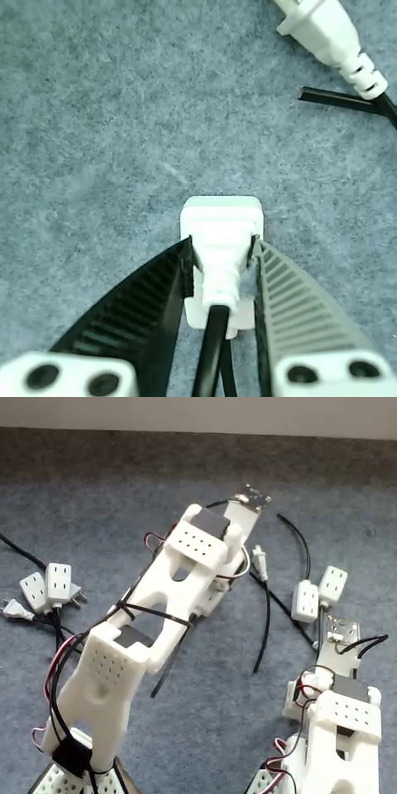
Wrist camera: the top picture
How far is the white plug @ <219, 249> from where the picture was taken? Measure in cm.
Close to 11.5 cm.

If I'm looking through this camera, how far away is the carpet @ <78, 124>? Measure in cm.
11.7 cm.

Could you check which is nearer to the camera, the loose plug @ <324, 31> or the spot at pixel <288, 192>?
The loose plug @ <324, 31> is closest.

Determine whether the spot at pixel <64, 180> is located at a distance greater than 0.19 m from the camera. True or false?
false

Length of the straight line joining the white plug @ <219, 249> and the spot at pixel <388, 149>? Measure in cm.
Estimated: 6.1 cm.

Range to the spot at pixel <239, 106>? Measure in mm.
It's about 111 mm away.

